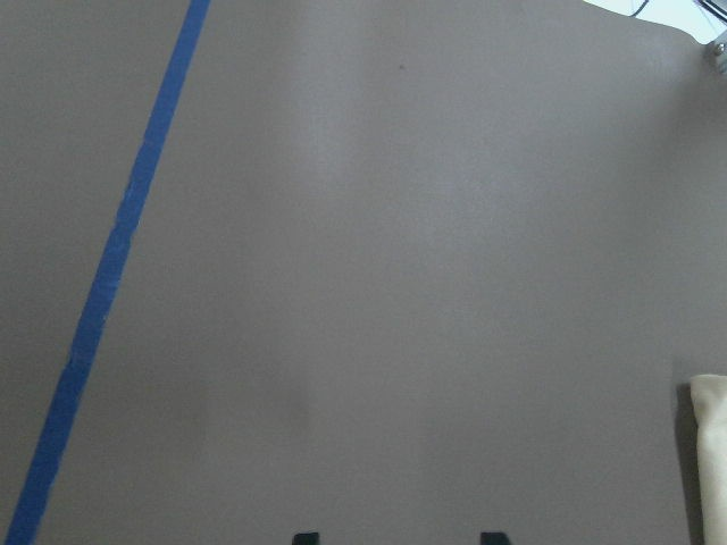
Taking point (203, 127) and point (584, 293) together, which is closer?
point (203, 127)

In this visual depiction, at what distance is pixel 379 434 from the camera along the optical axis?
0.779ft

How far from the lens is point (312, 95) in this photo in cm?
29.1

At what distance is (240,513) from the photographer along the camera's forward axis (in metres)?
0.21

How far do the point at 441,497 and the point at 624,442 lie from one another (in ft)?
0.35

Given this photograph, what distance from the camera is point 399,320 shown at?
259 mm

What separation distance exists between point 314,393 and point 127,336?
0.271 feet

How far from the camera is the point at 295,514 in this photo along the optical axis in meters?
0.22

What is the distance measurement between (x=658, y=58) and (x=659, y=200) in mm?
127

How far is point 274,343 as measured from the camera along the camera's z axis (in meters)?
0.24

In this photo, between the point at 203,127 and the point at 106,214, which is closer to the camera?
the point at 106,214

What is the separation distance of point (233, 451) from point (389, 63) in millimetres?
232

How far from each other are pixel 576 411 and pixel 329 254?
0.486ft

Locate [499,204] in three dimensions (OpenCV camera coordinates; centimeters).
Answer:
(7.7, -4.0, 30.1)

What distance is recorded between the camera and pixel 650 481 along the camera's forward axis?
26.7 centimetres

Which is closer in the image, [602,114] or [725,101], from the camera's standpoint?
[602,114]

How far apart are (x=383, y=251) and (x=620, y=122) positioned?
0.20 meters

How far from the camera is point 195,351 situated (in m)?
0.23

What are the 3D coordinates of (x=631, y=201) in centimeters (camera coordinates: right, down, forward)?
(16.8, -4.7, 33.1)

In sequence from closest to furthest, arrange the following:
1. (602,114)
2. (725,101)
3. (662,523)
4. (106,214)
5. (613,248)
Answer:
(106,214) < (662,523) < (613,248) < (602,114) < (725,101)

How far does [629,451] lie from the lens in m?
0.27

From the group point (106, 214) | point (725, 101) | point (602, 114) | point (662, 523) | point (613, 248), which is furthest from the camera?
point (725, 101)

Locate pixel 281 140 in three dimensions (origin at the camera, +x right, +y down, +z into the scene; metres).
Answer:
(-0.043, -0.071, 0.275)
